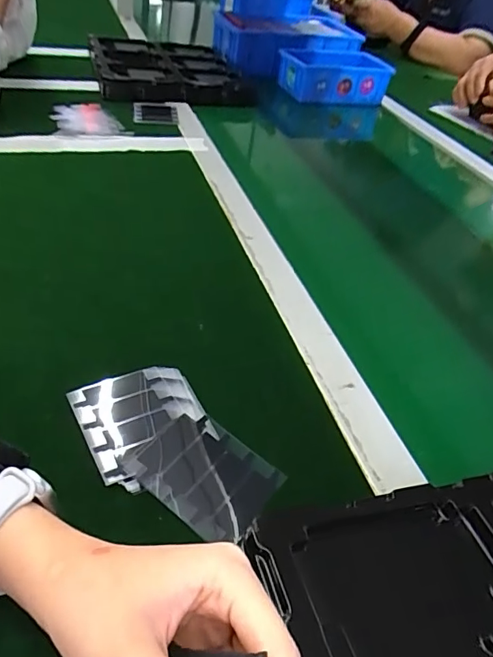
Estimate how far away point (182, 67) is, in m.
0.868
